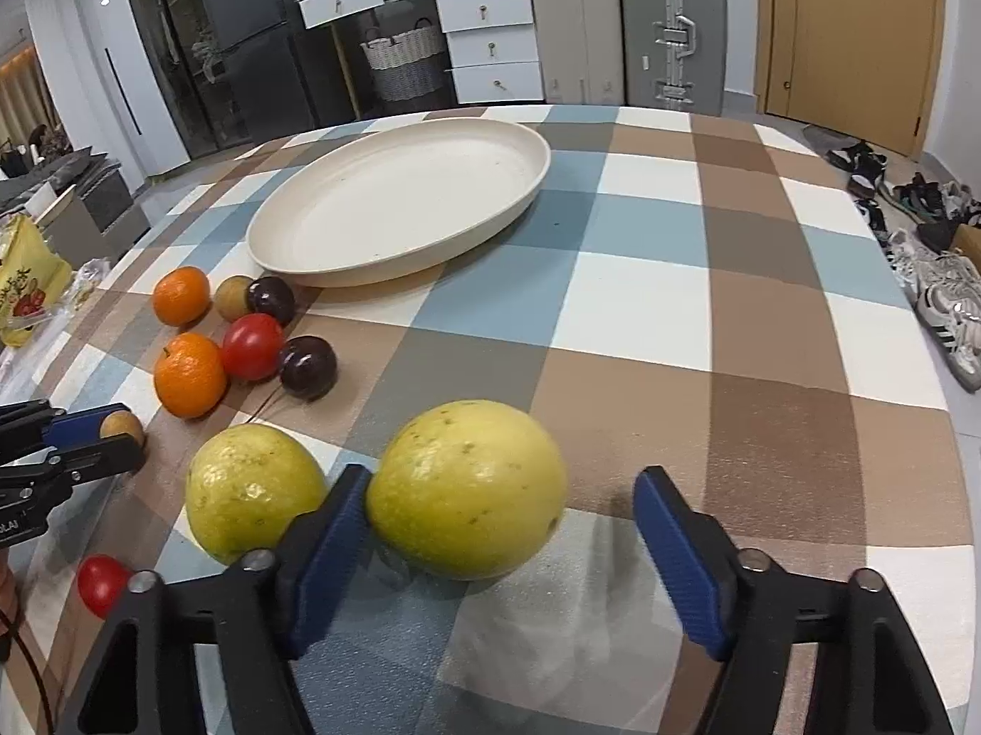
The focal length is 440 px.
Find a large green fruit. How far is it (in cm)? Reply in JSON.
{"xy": [468, 486], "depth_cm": 10.4}
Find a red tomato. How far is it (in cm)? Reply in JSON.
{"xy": [255, 338], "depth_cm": 18.9}
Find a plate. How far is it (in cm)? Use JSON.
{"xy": [401, 200], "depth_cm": 29.6}
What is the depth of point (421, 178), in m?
0.31
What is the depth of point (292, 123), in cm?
190.9
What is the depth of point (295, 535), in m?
0.08
